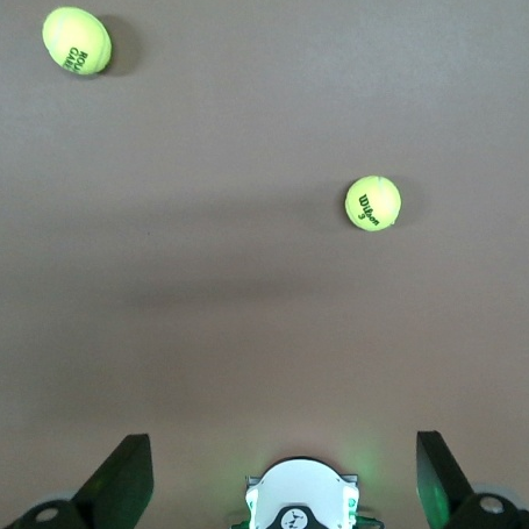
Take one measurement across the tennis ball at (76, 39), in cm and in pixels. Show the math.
True size ≈ 6.6 cm
Edges: (55, 61), (96, 20)
Apparent size = √((96 - 55)² + (61 - 20)²) = 58 px
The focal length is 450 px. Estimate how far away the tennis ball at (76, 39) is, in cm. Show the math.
Depth = focal length · true size / apparent size = 450 · 6.6 / 58 = 51.2 cm
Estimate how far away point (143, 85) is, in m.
0.56
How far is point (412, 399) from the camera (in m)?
0.69
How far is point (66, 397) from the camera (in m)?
0.72
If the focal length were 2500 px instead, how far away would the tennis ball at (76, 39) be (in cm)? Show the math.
Depth = focal length · true size / apparent size = 2500 · 6.6 / 58 = 284.5 cm
